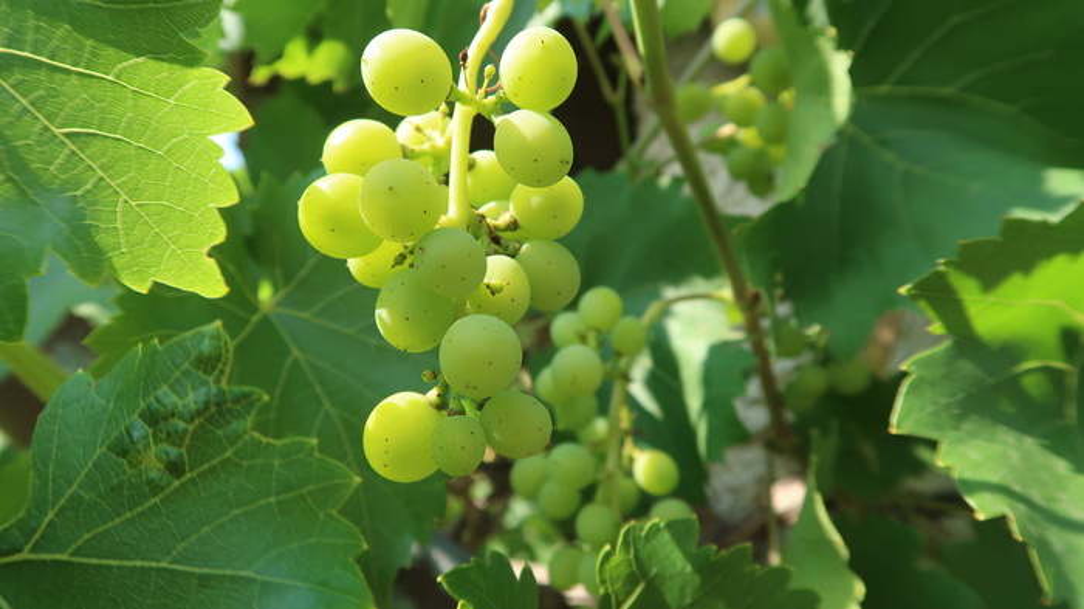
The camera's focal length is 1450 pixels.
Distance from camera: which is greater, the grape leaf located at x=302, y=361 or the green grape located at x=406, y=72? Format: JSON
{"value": "grape leaf"}

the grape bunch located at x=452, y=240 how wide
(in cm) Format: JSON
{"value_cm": 4.6}

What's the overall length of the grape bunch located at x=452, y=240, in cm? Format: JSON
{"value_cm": 7.4}

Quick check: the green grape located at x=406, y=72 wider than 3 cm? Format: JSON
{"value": false}

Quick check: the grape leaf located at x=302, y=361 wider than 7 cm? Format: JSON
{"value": true}

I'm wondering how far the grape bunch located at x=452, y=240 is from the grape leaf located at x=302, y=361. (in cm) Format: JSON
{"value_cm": 12.7}

